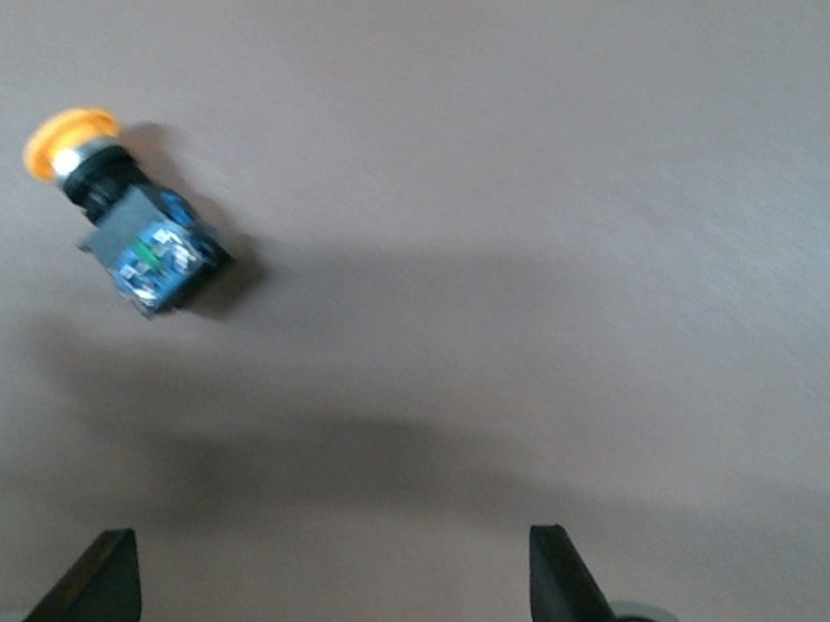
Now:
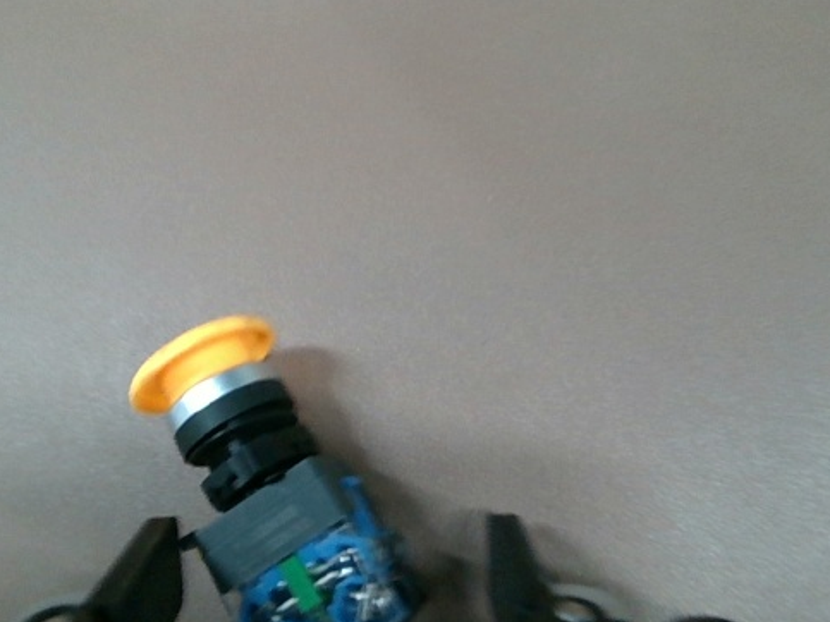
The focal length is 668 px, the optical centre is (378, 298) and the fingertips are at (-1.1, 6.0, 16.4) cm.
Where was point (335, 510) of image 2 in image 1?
[158, 212]
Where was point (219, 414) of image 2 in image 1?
[84, 171]
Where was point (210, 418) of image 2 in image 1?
[79, 174]
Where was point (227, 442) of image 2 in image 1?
[90, 186]
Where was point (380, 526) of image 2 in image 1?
[193, 221]
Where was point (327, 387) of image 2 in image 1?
[160, 147]
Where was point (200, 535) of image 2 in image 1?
[89, 242]
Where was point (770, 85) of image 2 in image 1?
out of view
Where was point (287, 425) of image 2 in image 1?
[127, 171]
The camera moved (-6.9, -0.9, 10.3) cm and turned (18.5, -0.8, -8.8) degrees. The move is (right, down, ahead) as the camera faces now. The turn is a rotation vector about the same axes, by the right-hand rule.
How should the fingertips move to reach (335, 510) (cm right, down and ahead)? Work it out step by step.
Same point in image 1: (158, 212)
Lens distortion: small
With the camera's turn undone = (158, 212) rotated by (-18.5, 0.8, 8.8) degrees = (167, 397)
Parallax in x = 167 - 335 = -168 px
Pixels from centre = 167 - 378 = -211 px
Depth = (focal length * move right - pixels from centre * move ahead) / parallax = (668 * (-6.9) - (-211) * 10.3) / (-168) = (-4609.2 - (-2173.3)) / (-168) = -2435.9 / (-168) = 14.5 cm
Right of the camera = (x - centre x) * depth / focal length = (335 - 378) * 14.5 / 668 = -0.9 cm
Down from the camera = (y - centre y) * depth / focal length = (510 - 298) * 14.5 / 668 = 4.6 cm
Offset = (right, down, depth) - fingertips = (-0.9, 4.6, 14.5) - (-1.1, 6.0, 16.4) = (0.2, -1.4, -1.9) cm
Between the fingers? maybe
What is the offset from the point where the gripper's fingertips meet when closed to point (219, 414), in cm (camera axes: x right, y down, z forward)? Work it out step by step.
Same point in image 1: (84, 171)
Lens distortion: small
With the camera's turn undone = (84, 171) rotated by (-18.5, 0.8, 8.8) degrees = (106, 346)
Parallax in x = 106 - 219 = -113 px
Pixels from centre = 106 - 378 = -272 px
Depth = (focal length * move right - pixels from centre * move ahead) / parallax = (668 * (-6.9) - (-272) * 10.3) / (-113) = (-4609.2 - (-2801.6)) / (-113) = -1807.6 / (-113) = 16.0 cm
Right of the camera = (x - centre x) * depth / focal length = (219 - 378) * 16.0 / 668 = -3.8 cm
Down from the camera = (y - centre y) * depth / focal length = (414 - 298) * 16.0 / 668 = 2.8 cm
Offset = (right, down, depth) - fingertips = (-3.8, 2.8, 16.0) - (-1.1, 6.0, 16.4) = (-2.7, -3.2, -0.4) cm
Between the fingers? no
